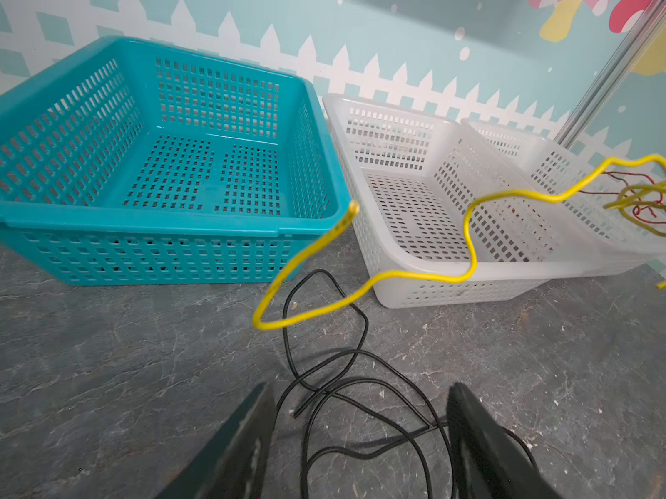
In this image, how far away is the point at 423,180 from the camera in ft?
1.71

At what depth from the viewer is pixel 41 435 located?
0.19 metres

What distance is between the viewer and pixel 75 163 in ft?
0.95

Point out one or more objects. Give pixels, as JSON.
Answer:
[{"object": "yellow cable", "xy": [429, 277]}, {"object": "black cable", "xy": [285, 342]}]

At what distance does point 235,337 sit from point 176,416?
0.06m

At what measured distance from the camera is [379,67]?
50.2 cm

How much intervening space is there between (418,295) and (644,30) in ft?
2.60

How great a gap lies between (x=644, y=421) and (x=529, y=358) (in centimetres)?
12.6

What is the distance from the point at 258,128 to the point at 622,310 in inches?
24.91

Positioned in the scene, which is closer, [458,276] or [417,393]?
[458,276]

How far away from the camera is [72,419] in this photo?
7.81 inches

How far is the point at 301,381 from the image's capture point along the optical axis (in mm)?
226

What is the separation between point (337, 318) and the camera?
0.28 meters

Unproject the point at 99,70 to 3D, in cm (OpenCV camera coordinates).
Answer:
(-26.0, -18.9, 33.4)

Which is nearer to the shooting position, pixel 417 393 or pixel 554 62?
pixel 417 393

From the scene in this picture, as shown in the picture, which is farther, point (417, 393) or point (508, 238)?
point (508, 238)

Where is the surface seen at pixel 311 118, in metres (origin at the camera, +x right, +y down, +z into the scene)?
(-0.027, -0.160, 0.364)

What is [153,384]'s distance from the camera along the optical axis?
21.9 cm
